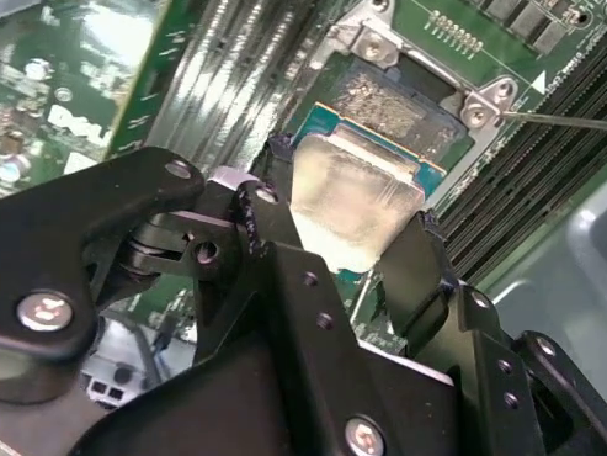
How much further from the lens than point column 198, row 248 is point column 530, row 153?
[A] 3.3 inches
[B] 5.9 inches
A
the depth at point column 568, row 158?
[A] 31.3 inches
[B] 7.4 inches
[C] 15.3 inches
B
whats closer to the camera point column 260, row 431 or point column 390, row 180
[A] point column 390, row 180
[B] point column 260, row 431
B
What's the z-distance of point column 72, row 85 from the camera?
[A] 7.2 inches
[B] 10.5 inches
[C] 4.9 inches
[D] 15.4 inches
A
In this picture, how far from the camera is point column 517, row 141?
[A] 3.1 inches
[B] 7.3 inches
[C] 4.7 inches
B
How long would a straight line from point column 198, row 248 to point column 517, row 141 be?
[A] 5.4 inches
[B] 3.3 inches
[C] 14.5 inches
[D] 8.9 inches
A
